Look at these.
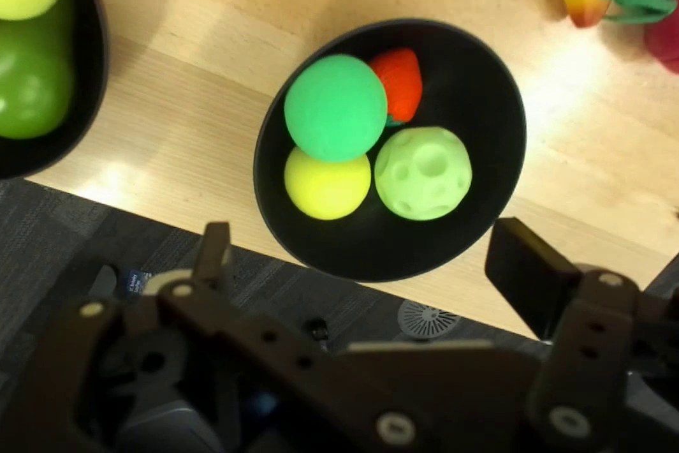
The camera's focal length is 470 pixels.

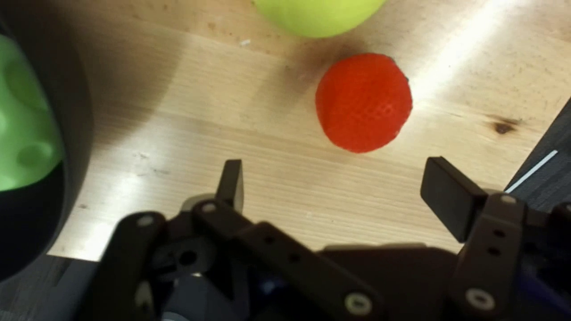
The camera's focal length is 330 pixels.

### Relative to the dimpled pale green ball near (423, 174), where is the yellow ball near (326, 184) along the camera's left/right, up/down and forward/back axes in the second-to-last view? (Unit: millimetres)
61 left; 6 down; 4 forward

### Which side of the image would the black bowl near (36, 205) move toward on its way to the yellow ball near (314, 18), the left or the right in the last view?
right

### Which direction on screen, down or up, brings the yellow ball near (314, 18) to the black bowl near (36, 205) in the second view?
down

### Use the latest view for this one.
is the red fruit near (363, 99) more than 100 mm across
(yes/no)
No

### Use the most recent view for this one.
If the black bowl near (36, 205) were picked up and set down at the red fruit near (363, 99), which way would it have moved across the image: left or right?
right

